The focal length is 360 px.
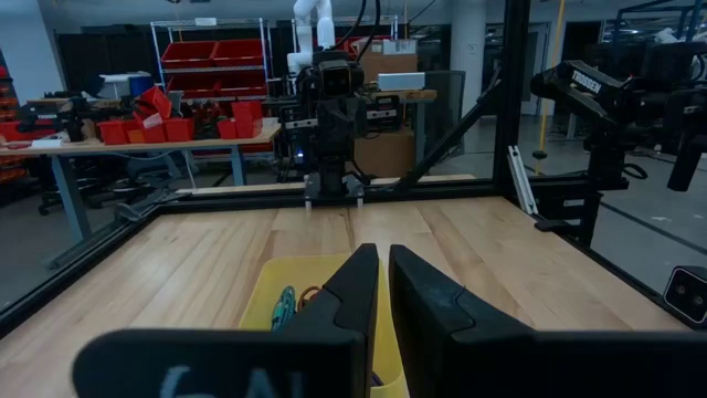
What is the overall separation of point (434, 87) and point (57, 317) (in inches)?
107.75

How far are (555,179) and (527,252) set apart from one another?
1.142 ft

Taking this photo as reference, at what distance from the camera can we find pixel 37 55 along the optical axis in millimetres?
3760

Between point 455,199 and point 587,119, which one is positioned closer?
point 455,199

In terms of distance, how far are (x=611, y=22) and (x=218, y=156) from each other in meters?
5.36

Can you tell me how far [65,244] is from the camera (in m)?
2.54

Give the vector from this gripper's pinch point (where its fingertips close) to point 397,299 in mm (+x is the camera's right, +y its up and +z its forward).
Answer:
(1, -6, -16)

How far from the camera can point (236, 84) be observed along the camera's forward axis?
3.76 m

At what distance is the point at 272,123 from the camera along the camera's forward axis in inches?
96.97

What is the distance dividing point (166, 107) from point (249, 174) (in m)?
1.57

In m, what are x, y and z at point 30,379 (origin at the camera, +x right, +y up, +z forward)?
(-0.297, -0.162, 0.324)

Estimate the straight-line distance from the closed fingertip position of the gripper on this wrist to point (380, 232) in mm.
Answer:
503

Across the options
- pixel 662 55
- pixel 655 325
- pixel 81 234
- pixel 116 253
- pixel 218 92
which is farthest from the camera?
pixel 218 92

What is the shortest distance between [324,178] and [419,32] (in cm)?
431.8

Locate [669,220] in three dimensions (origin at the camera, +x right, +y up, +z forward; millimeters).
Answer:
(2318, -134, 2610)

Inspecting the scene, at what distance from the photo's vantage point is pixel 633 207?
2885 mm

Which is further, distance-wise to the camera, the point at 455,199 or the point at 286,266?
the point at 455,199

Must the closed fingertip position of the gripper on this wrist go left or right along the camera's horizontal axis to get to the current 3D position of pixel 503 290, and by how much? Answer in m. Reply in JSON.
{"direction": "right", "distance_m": 0.171}

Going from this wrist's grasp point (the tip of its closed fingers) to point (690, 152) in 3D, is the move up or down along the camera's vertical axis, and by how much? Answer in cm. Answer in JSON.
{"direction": "up", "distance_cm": 9.8}

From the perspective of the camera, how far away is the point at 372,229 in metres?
0.63

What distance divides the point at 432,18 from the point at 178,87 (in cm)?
308.9

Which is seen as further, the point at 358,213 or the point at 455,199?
the point at 455,199

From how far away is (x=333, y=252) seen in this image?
54.6 cm

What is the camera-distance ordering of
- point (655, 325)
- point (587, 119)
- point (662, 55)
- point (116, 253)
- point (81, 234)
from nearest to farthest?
point (655, 325) < point (116, 253) < point (662, 55) < point (587, 119) < point (81, 234)

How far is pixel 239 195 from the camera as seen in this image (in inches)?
31.34

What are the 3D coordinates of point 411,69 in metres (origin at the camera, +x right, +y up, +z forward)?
(0.380, 0.909, 2.437)

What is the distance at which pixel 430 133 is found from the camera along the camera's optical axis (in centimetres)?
266.7
